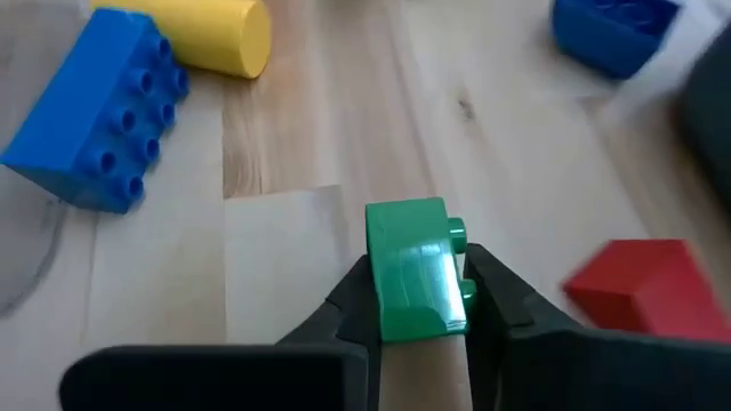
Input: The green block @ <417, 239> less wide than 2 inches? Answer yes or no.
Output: Yes.
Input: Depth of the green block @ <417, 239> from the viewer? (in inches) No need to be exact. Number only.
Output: 3
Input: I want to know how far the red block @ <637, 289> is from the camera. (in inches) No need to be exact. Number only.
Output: 4
